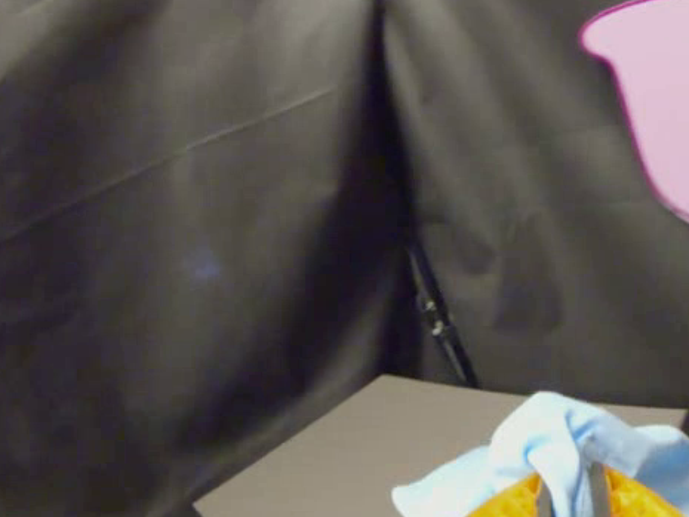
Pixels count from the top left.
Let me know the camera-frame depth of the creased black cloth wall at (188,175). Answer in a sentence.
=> That's 55.1cm.
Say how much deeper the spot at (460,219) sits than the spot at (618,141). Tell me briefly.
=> 17.1cm farther.
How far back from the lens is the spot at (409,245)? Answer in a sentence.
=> It's roughly 67.3cm from the lens.
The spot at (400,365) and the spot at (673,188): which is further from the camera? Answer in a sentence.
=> I'd go with the spot at (400,365).
